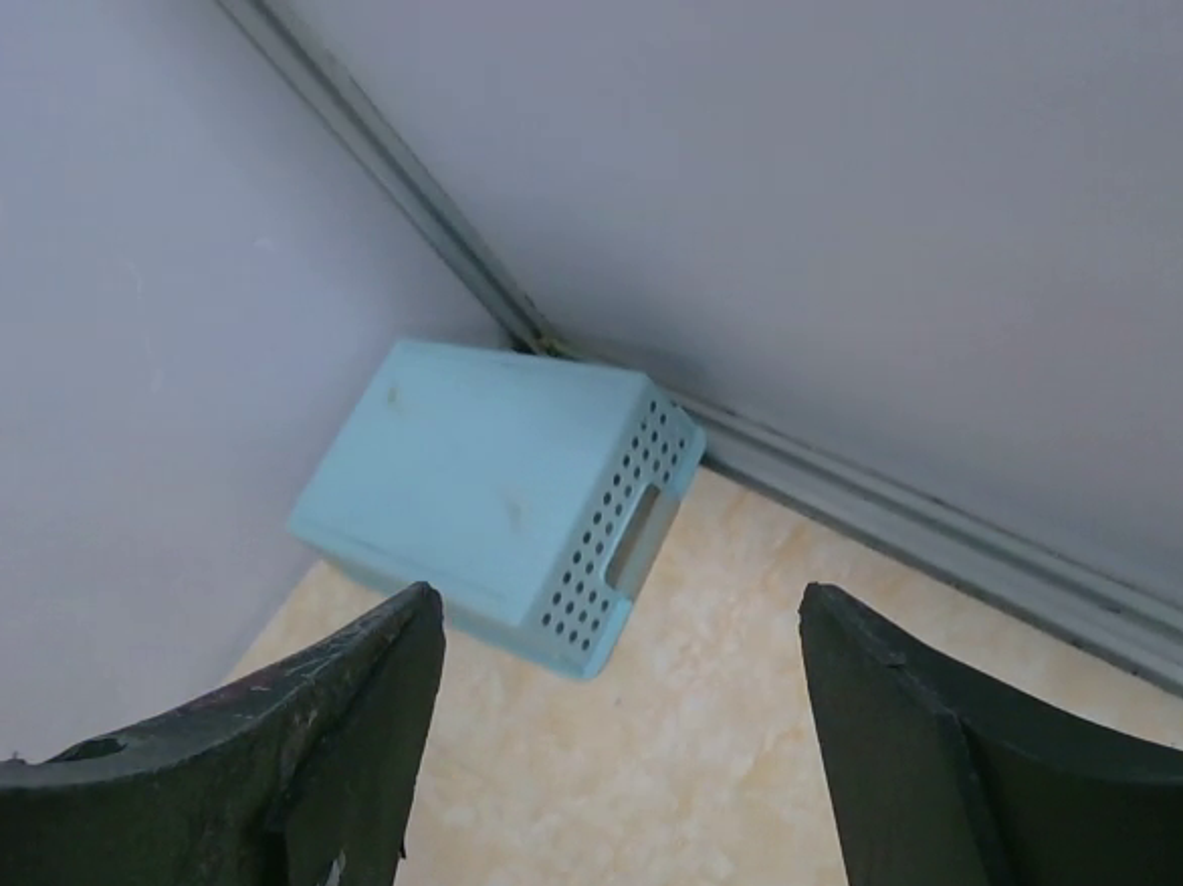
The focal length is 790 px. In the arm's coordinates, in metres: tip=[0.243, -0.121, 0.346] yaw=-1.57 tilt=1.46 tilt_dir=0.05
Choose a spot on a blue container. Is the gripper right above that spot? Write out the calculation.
Blue container: pixel (517, 483)
Where the gripper would land: (918, 849)
Error right in the image ≈ -0.205 m
Error up in the image ≈ 0.230 m
Image right, in the arm's axes = (cos(yaw), sin(yaw)) = (cos(-1.57), sin(-1.57)) = (0.001, -1.000)
Image up, in the arm's axes = (-sin(yaw), cos(yaw)) = (1.000, 0.001)
Move = error right × image right + error up × image up = -0.205 × (0.001, -1.000) + 0.230 × (1.000, 0.001) = (0.230, 0.205) m
New position = tip + move = (0.243, -0.121) + (0.230, 0.205) = (0.473, 0.084) m
Length of the move = √(0.230² + 0.205²) = 0.308 m
Lined up (within 0.02 m)? 0.308 ≥ 0.02, so no
